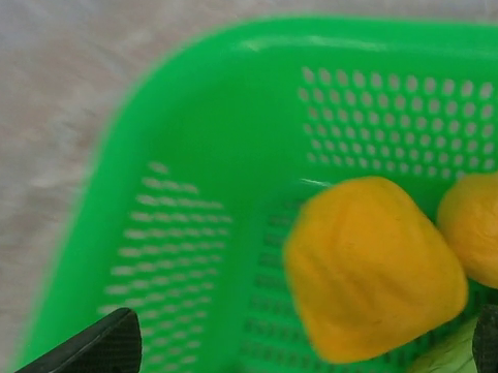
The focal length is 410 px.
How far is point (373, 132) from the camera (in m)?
0.194
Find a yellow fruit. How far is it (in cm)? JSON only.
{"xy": [375, 278], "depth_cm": 14.7}
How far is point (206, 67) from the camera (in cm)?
16.7
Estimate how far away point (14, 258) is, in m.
0.253
